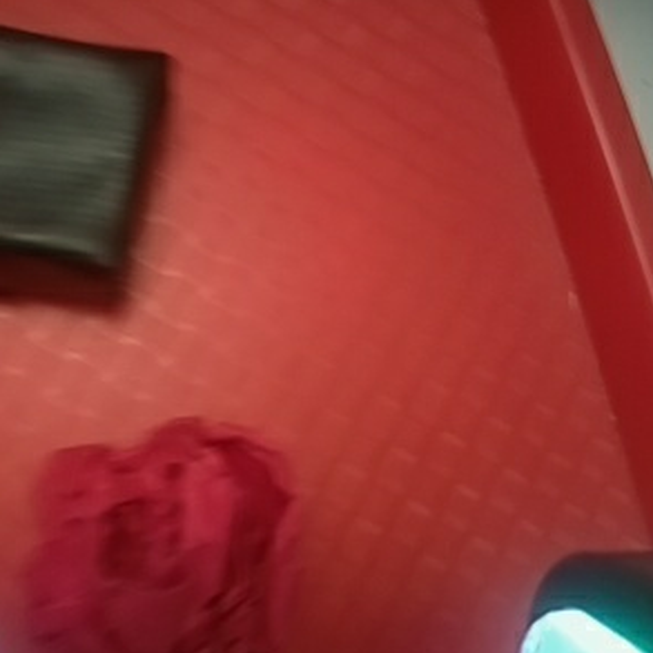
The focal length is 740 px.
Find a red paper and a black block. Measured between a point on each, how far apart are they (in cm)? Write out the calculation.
Red paper: pixel (159, 558), depth ~ 10.9 cm
Black block: pixel (36, 150), depth ~ 13.0 cm
Offset in the image plane ~ 7.1 cm
Depth offset = 13.0 - 10.9 = 2.1 cm
Total distance = sqrt(offset in the image plane**2 + depth offset**2) = sqrt(7.1**2 + 2.1**2) = 7.4 cm
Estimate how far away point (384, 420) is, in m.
0.155
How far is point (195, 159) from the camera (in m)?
0.156
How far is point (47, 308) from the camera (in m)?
0.148
